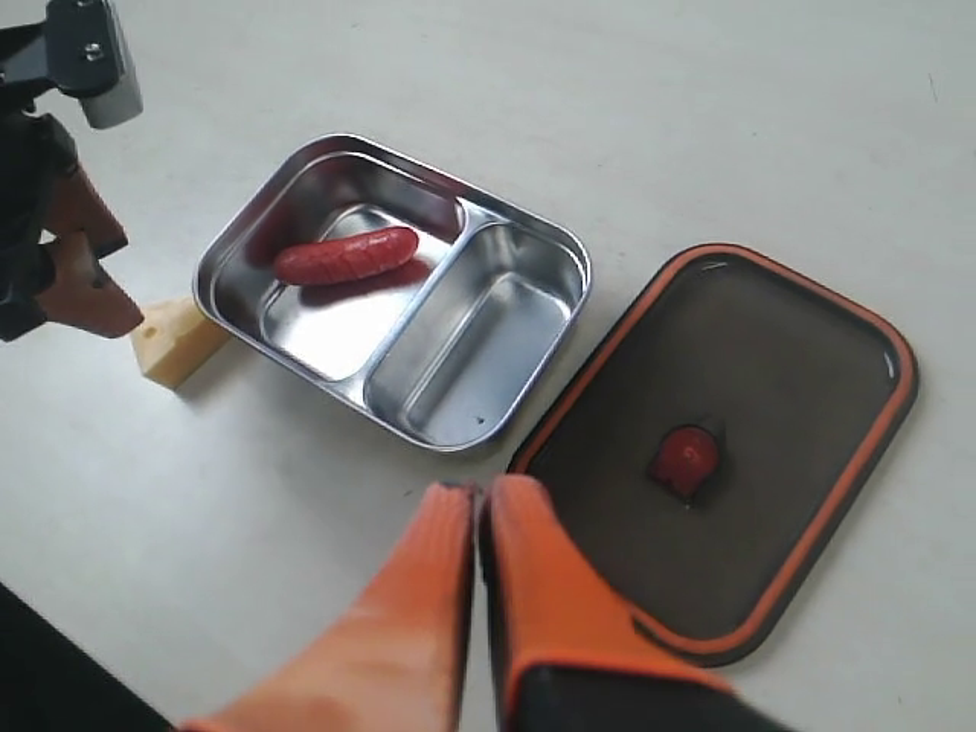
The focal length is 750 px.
Suppose a hand passes sideways just in front of the lens, blocking the dark lid located at (703, 456) earlier than the red sausage located at (363, 255). From which side, left or right, did it enter? Answer: right
After a horizontal flip of the picture, would the dark lid located at (703, 456) sit further to the left or right than the yellow cheese located at (174, 339)? Answer: left
For someone opposite the camera, to bring the red sausage located at (363, 255) closer to the yellow cheese located at (174, 339), should I say move it to your left or right? Answer: right
